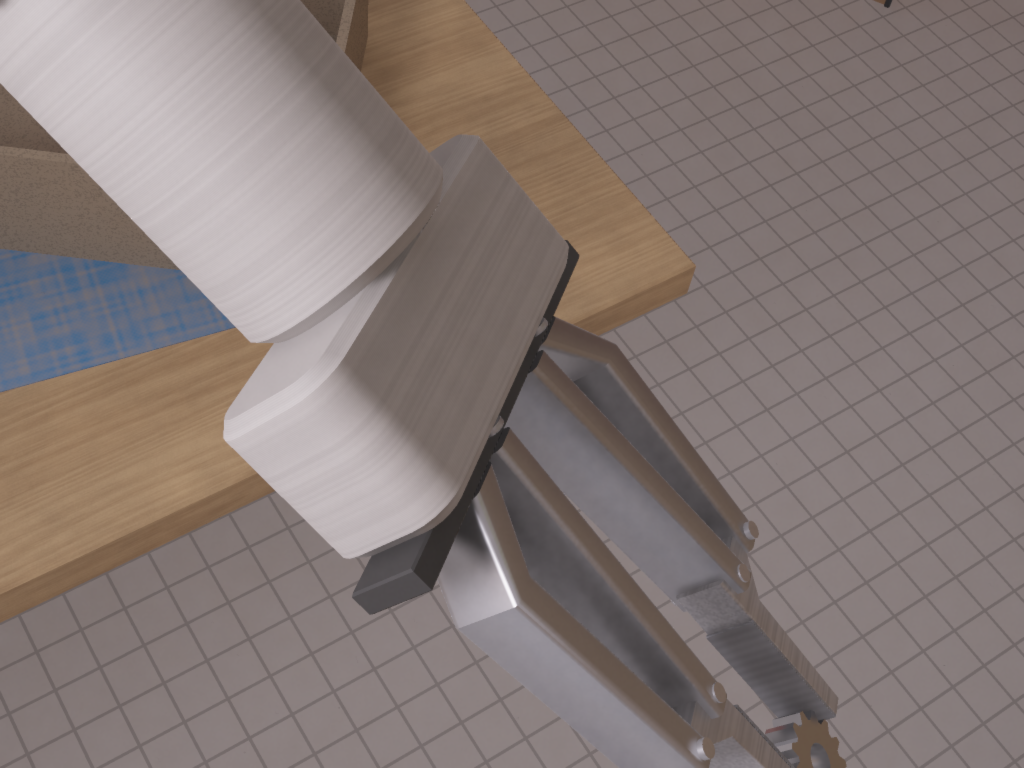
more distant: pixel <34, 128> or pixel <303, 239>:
Pixel <34, 128>.
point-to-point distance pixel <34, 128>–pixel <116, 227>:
11.5 cm.
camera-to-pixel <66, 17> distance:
22.6 cm.
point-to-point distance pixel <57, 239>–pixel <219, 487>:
16.9 cm.
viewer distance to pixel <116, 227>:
70.1 cm.
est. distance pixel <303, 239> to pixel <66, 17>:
5.4 cm.
